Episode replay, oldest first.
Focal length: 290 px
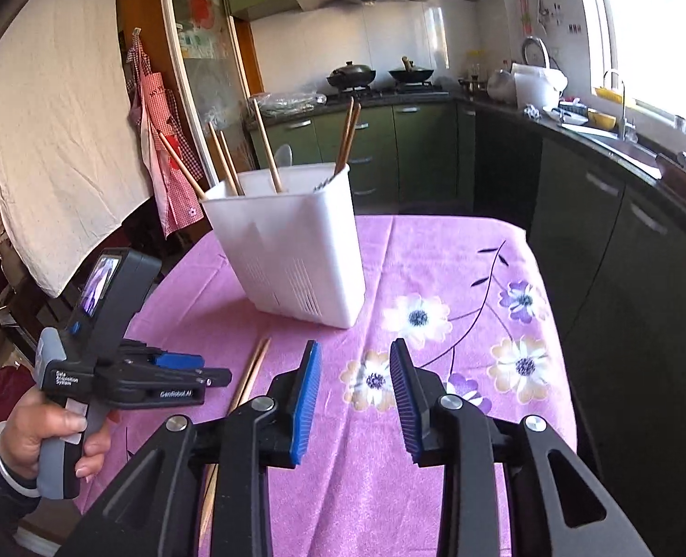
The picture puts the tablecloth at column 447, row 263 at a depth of 35.4 cm.
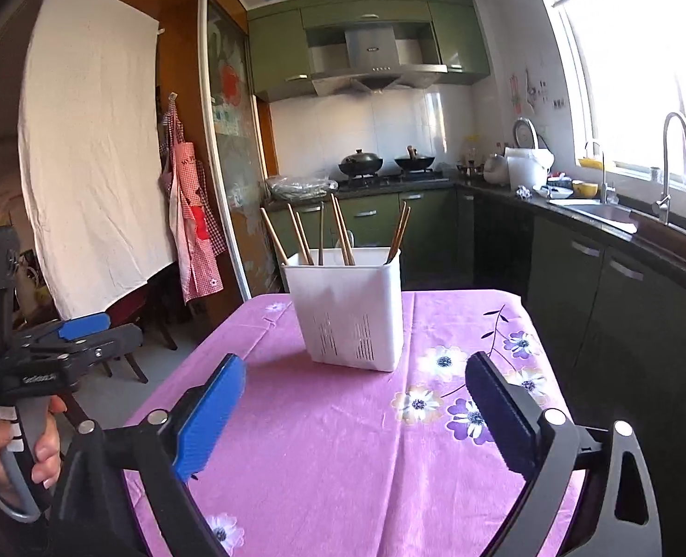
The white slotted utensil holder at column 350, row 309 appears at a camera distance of 34.6 cm.
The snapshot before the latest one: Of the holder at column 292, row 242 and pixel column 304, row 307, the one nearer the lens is the holder at column 292, row 242.
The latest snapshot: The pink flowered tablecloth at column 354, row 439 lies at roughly 28.0 cm from the camera.
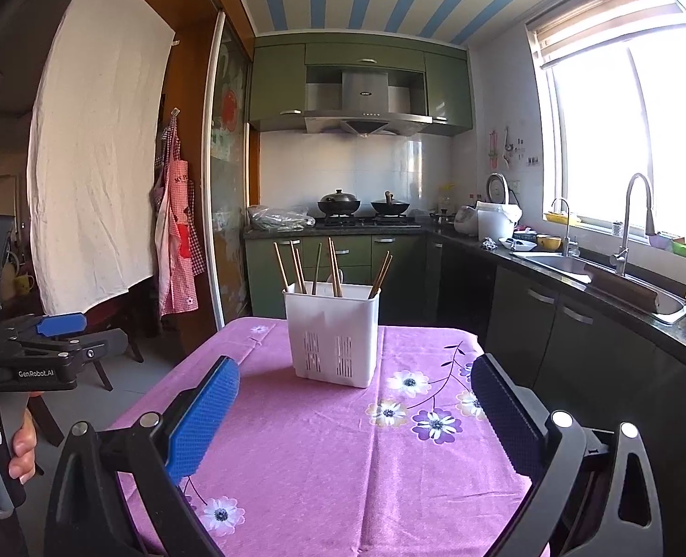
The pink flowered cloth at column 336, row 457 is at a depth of 30.4 cm.
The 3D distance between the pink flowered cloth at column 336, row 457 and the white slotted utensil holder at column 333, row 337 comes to 18.1 cm.
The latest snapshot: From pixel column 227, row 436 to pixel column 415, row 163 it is 251.1 cm.
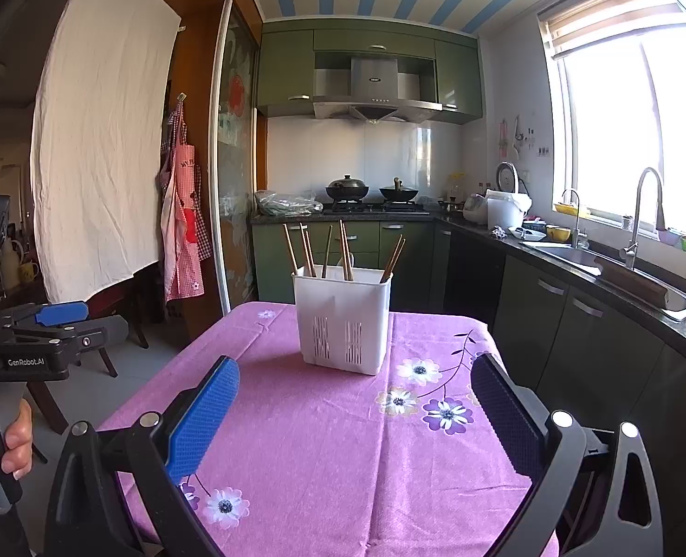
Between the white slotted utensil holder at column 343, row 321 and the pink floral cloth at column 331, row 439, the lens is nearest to the pink floral cloth.
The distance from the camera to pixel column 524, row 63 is 122.8 cm.
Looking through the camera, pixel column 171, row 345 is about 174.0 cm away.
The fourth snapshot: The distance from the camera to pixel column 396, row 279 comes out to 206.3 cm.
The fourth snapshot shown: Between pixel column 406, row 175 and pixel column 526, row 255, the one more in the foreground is pixel column 526, row 255.
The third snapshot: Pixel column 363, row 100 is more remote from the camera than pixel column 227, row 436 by 156.1 cm.
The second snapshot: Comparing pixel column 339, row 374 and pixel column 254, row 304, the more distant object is pixel column 254, row 304.
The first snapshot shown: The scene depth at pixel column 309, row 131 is 155.9 cm.
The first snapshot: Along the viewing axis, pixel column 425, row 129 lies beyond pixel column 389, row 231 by 108.9 cm.
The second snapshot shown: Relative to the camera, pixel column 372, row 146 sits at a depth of 212.8 cm.
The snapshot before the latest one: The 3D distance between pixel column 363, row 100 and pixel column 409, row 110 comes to 55.7 cm.
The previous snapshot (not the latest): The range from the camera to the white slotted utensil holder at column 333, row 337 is 42.7 cm.
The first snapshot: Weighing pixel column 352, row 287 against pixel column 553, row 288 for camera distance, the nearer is pixel column 352, row 287.
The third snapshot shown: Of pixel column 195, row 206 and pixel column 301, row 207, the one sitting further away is pixel column 301, row 207.
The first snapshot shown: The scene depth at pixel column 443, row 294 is 31.3 cm.
